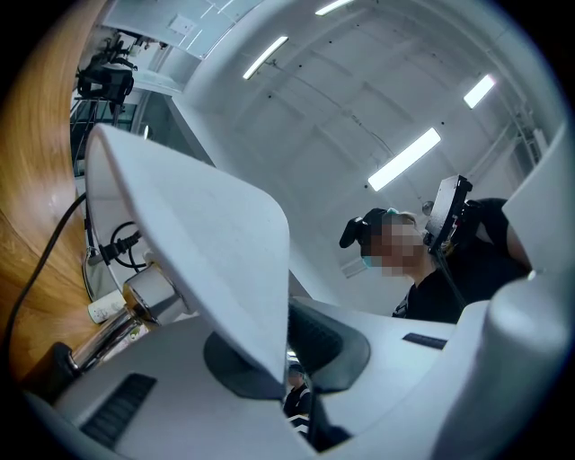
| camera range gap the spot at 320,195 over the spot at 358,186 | 1.1 feet |
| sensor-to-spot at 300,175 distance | 8.4 feet |
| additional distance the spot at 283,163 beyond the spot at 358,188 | 1.6 feet |
